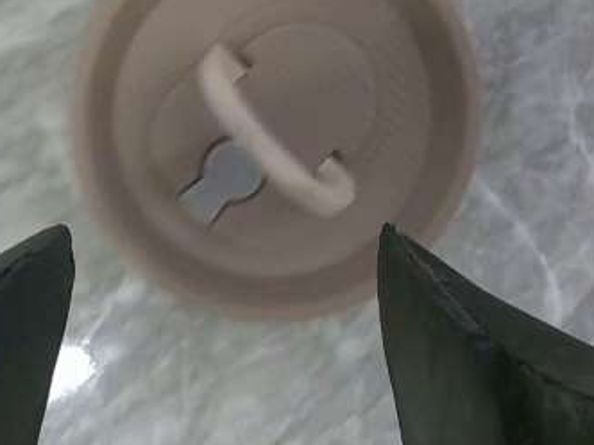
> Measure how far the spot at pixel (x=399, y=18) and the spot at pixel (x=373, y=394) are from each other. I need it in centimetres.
11.9cm
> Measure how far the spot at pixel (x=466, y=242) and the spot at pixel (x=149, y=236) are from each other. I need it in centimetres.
10.3cm
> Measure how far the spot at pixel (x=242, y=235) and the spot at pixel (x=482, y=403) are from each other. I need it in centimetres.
11.9cm
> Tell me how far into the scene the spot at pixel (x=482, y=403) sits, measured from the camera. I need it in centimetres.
8.4cm
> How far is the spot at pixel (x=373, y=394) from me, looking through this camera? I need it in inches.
9.3in
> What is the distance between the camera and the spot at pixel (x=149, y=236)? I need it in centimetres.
19.0cm
